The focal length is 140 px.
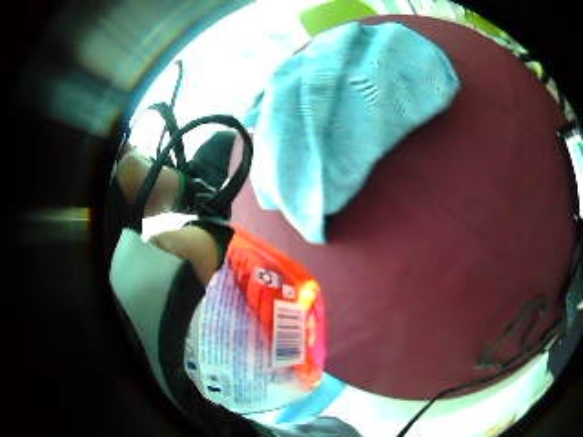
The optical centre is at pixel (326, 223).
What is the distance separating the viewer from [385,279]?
0.13 metres

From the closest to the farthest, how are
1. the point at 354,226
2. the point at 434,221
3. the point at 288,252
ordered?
the point at 434,221, the point at 354,226, the point at 288,252

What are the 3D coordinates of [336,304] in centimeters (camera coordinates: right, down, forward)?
(1.3, 10.8, 16.6)

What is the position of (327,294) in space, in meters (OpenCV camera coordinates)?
(0.001, 0.095, 0.172)

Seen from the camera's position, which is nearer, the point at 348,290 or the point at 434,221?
the point at 434,221

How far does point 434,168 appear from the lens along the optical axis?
0.10 m

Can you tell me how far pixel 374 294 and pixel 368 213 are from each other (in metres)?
0.09

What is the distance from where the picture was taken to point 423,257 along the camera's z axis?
11.0 centimetres

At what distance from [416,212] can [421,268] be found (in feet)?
0.18

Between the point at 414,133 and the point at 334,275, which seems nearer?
the point at 414,133

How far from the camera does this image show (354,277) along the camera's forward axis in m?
0.15

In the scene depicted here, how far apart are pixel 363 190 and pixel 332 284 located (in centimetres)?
12.1

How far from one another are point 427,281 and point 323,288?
12.5 centimetres

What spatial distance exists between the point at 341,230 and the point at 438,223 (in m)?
0.10

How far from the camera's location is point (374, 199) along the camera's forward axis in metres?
0.14

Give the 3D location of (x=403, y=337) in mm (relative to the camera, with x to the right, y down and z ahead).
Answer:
(94, 139, 118)

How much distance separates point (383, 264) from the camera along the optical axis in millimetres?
132

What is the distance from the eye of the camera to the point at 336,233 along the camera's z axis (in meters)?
0.16

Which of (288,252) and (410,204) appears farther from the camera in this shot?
(288,252)

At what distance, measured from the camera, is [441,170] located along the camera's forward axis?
9.5 centimetres

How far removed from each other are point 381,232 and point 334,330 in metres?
0.16

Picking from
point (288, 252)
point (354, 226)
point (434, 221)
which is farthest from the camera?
point (288, 252)

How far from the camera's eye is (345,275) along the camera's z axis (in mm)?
157
